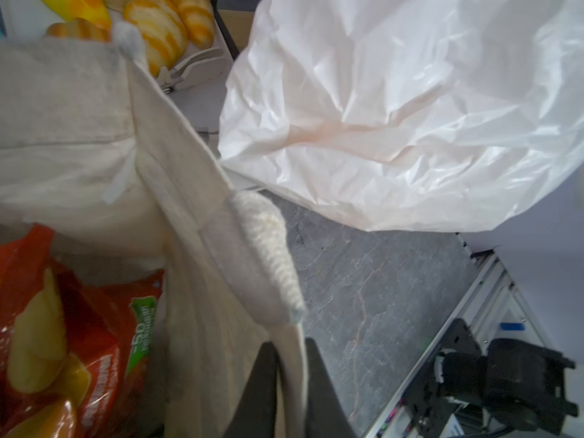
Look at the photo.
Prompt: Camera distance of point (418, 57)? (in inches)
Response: 4.0 in

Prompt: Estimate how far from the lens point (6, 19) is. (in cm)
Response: 27.4 cm

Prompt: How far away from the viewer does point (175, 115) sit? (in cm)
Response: 8.2 cm

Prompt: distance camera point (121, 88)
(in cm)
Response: 9.2 cm

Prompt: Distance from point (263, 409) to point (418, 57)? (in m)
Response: 0.127 m

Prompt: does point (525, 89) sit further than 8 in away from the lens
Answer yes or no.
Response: no

